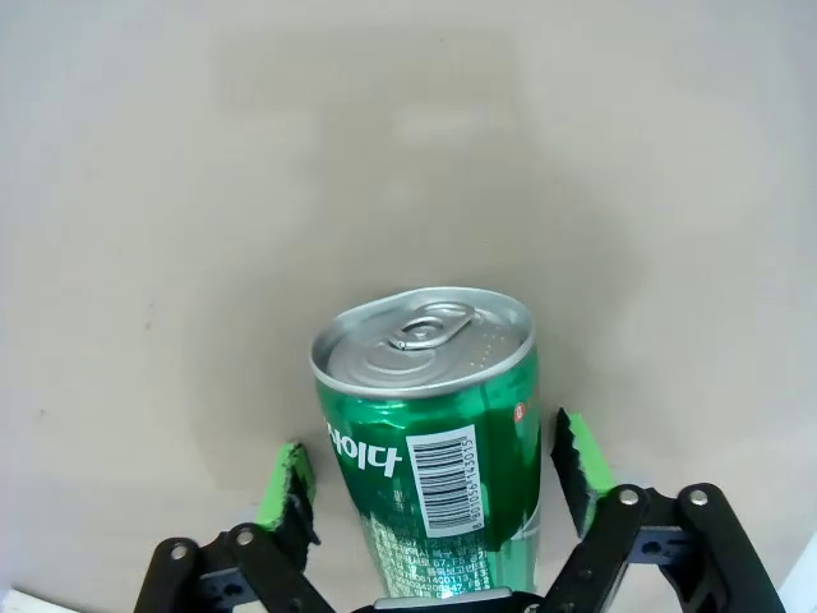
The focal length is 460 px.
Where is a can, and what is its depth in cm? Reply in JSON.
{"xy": [427, 373], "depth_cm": 10.3}
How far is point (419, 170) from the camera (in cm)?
11.6
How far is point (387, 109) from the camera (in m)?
0.11
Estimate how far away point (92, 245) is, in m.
0.12
